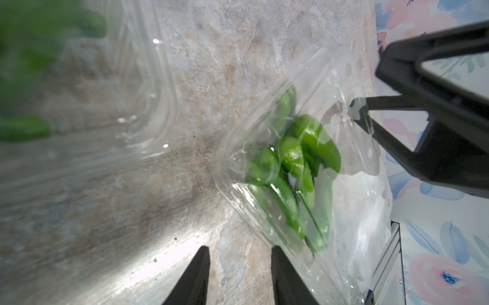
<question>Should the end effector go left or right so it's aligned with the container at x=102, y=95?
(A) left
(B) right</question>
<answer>A</answer>
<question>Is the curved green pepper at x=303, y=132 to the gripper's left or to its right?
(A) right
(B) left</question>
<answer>A</answer>
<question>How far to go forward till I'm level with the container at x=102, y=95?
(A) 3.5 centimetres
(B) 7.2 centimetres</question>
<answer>A</answer>
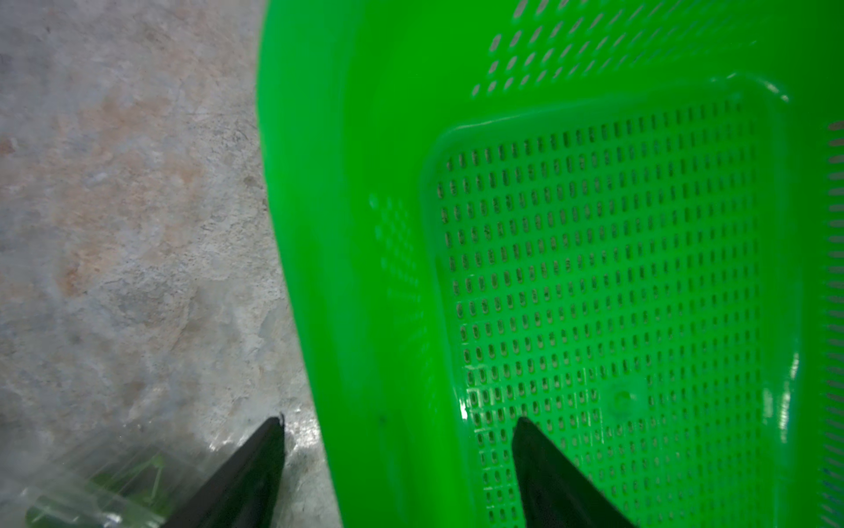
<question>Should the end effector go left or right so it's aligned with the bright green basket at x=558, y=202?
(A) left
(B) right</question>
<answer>B</answer>
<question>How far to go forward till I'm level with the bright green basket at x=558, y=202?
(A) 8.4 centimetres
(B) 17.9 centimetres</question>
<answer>A</answer>
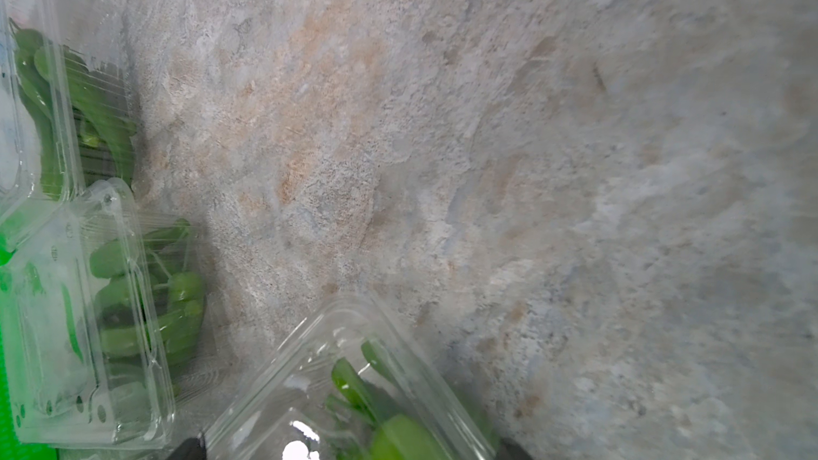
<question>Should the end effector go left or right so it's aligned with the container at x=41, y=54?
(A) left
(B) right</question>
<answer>A</answer>
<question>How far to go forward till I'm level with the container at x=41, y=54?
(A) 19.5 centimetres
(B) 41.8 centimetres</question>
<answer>A</answer>
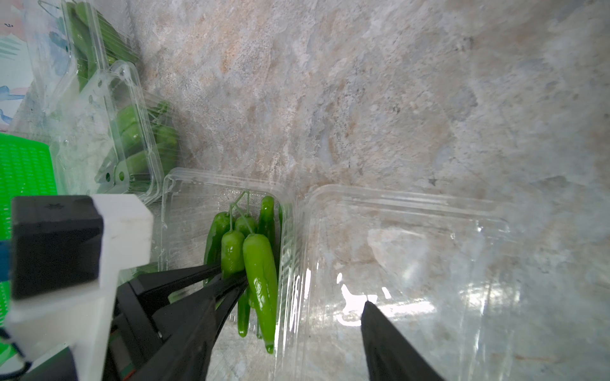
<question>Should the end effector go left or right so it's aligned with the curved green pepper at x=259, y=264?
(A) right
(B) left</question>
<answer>B</answer>
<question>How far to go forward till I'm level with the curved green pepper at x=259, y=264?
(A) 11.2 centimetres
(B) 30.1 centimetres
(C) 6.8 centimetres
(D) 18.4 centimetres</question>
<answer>C</answer>
